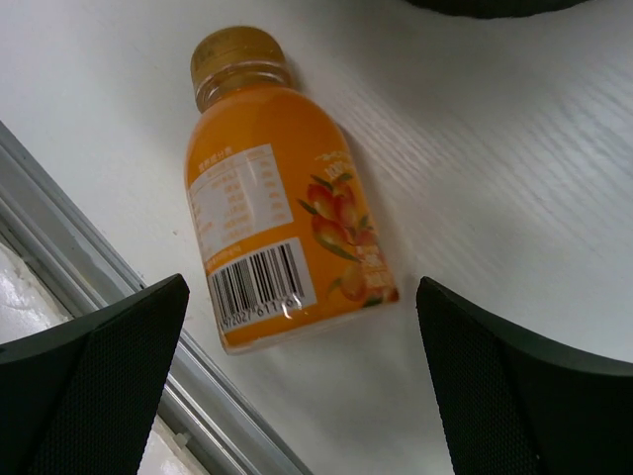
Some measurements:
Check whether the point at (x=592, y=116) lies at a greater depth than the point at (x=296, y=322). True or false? true
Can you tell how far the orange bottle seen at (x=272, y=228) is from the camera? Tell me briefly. 114 millimeters, roughly.
